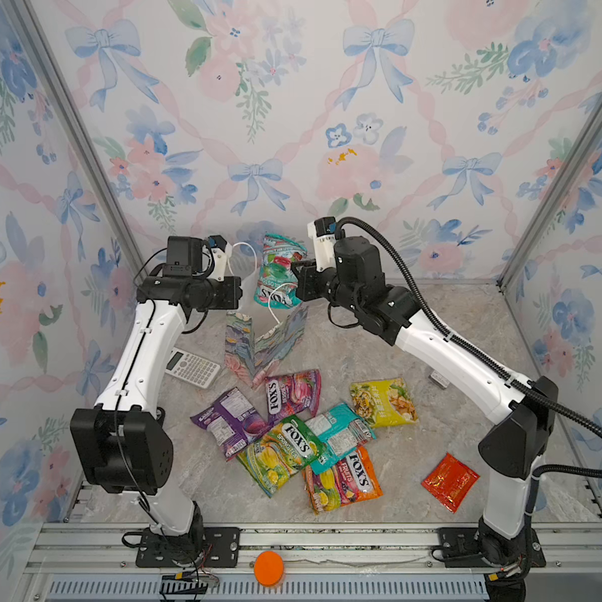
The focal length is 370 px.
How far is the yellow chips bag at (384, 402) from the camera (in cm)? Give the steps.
Actual size ≈ 15.1 cm
Opposite edges: (355, 407), (413, 397)
Size in pixels = √((413 - 355)² + (407 - 397)²) = 59 px
Depth = focal length · actual size / size in pixels = 370 · 15.1 / 59 = 94.7 cm
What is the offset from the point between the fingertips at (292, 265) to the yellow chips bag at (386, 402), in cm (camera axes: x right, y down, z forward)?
23.0, 31.7, 18.0
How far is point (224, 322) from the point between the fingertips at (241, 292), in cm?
7.8
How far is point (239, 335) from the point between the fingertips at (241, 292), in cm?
10.1
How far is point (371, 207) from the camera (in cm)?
106.9
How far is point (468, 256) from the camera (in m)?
1.198
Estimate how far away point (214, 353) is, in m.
1.054
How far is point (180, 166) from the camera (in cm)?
96.7
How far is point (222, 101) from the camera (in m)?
0.851
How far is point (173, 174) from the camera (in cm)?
98.1
